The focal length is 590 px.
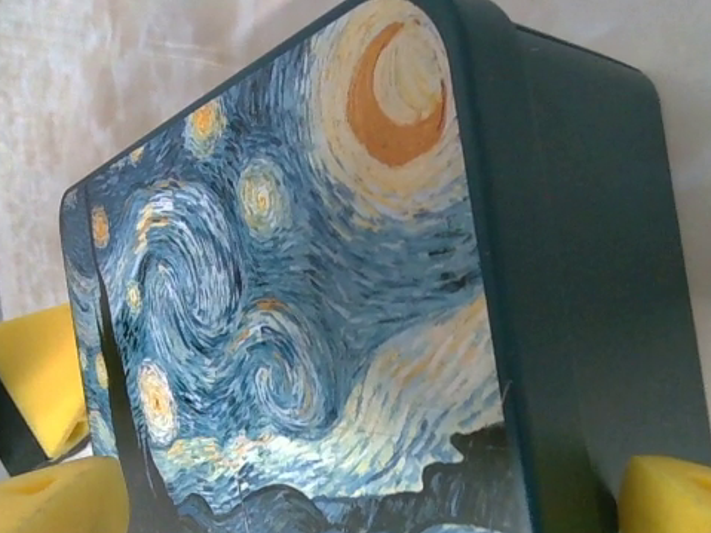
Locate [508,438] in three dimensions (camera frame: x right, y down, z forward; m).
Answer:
(0.020, 0.022, 0.076)

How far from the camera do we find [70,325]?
21.9cm

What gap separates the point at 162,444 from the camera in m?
0.16

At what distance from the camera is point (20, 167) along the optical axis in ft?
1.66

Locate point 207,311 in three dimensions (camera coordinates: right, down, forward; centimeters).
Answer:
(-3.3, 1.0, 13.1)

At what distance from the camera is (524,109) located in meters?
0.08

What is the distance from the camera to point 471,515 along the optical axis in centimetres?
8.2

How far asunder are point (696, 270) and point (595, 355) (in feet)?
0.17

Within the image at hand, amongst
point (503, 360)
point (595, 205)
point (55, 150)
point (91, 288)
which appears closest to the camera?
point (503, 360)

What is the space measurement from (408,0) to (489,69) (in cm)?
1.5

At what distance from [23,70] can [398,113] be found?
1.631 ft

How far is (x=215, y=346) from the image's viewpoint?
0.426 feet

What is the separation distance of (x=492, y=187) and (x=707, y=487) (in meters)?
0.05

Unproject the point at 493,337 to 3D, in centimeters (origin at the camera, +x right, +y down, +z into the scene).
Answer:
(1.8, 0.9, 7.6)

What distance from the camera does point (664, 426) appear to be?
0.348 feet

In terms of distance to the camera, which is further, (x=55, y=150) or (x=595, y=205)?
(x=55, y=150)

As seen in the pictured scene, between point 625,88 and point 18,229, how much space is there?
549mm

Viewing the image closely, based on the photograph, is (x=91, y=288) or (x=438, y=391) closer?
(x=438, y=391)

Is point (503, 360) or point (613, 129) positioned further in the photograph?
point (613, 129)

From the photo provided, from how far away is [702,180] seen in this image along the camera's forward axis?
122 millimetres

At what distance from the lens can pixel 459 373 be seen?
0.263 ft

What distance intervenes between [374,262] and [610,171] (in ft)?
0.16

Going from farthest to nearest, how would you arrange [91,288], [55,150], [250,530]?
[55,150]
[91,288]
[250,530]
